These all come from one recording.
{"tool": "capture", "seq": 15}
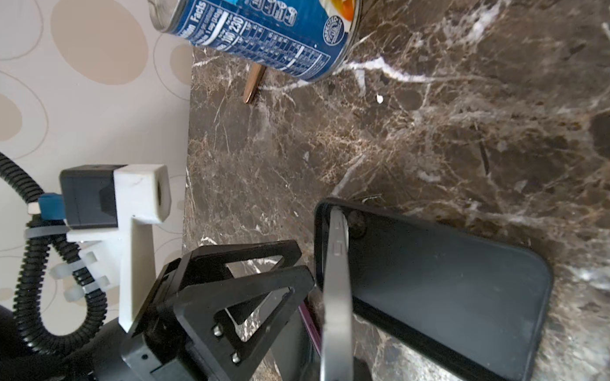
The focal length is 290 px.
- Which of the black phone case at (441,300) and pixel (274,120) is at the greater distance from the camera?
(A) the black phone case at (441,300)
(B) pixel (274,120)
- B
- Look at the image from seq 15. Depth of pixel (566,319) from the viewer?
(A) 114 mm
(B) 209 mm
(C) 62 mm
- A
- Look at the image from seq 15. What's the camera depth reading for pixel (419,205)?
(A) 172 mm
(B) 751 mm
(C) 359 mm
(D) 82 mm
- A
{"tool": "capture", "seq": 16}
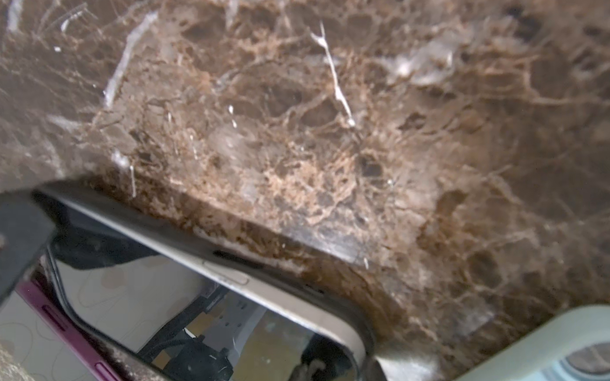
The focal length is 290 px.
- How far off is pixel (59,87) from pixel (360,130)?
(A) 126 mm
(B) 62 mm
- A
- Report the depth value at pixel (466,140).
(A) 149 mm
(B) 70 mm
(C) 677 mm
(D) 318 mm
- B
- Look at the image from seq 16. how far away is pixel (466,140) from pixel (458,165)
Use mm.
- 6 mm
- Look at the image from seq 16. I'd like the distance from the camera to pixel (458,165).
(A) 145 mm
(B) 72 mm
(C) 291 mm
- B
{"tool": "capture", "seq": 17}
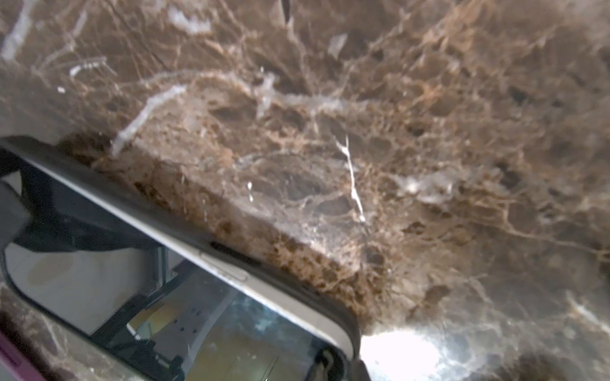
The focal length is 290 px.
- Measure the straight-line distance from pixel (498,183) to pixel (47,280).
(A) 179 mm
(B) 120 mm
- A
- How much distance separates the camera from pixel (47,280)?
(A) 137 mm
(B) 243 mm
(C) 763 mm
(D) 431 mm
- A
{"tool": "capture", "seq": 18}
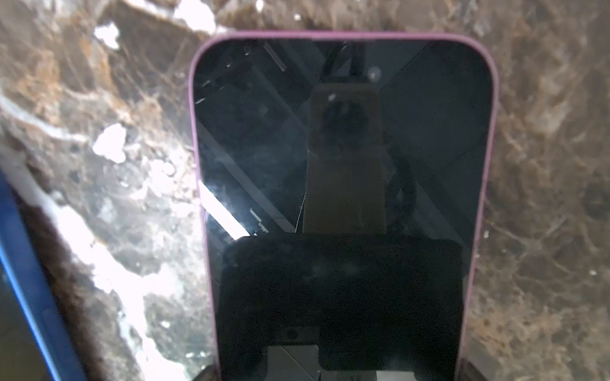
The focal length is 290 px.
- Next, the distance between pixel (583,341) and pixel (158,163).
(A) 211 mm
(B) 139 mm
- B
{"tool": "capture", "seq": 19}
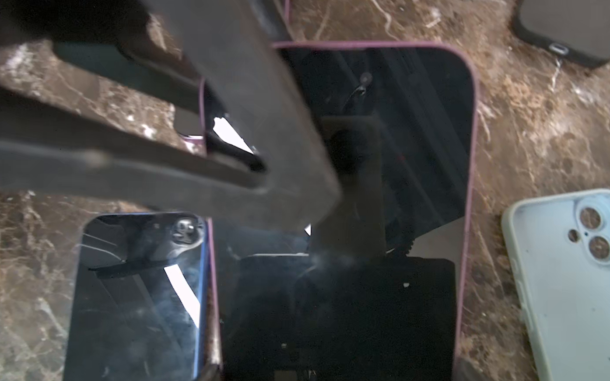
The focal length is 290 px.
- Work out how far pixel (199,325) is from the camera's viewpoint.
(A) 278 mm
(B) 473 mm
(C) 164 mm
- C
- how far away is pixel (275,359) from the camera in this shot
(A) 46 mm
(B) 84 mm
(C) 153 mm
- B
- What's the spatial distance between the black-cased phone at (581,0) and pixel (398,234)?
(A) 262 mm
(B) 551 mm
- A
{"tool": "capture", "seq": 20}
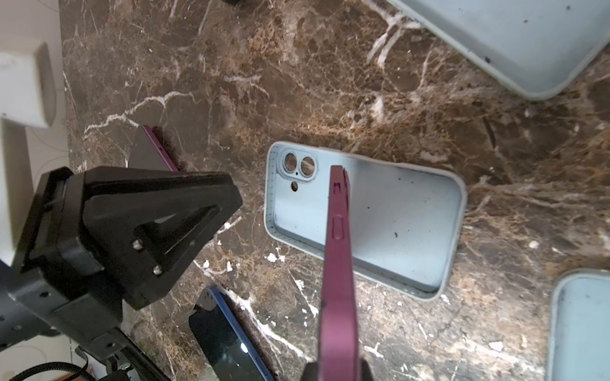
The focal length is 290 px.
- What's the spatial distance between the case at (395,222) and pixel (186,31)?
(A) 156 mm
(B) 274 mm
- B
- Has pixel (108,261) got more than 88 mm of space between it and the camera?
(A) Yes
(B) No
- A
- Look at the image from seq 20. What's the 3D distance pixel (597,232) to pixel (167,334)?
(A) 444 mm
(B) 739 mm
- A
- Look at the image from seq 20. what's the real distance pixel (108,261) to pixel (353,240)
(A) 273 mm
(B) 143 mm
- B
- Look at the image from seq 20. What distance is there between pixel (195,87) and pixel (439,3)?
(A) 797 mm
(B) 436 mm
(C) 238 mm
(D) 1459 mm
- C
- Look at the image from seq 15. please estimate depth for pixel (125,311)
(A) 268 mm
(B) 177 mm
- B
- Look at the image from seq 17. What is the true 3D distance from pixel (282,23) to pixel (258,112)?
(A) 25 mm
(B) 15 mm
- A
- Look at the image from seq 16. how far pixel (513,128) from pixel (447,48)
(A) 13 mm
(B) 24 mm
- B
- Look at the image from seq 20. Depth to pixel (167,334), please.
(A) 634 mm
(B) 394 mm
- B
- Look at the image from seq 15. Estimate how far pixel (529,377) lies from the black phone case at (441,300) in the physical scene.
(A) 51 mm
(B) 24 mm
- A
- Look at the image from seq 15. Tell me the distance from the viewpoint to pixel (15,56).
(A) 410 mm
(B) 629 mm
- A
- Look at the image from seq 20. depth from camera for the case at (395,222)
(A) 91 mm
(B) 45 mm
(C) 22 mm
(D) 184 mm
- D
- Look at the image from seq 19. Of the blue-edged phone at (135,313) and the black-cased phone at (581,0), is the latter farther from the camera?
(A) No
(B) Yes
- B
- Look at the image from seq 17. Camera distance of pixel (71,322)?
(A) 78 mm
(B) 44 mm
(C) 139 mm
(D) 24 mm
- C
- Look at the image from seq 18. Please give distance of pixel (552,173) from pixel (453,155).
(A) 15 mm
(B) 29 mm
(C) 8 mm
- B
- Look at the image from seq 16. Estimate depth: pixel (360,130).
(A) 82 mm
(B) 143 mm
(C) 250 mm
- A
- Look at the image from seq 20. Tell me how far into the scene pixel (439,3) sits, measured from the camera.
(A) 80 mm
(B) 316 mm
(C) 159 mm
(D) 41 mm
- C
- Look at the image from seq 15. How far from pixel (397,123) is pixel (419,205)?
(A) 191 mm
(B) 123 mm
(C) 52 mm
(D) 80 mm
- C
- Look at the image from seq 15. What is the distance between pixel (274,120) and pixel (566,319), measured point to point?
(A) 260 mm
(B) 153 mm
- A
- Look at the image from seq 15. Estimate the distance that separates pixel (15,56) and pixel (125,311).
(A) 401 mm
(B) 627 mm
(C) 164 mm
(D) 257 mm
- A
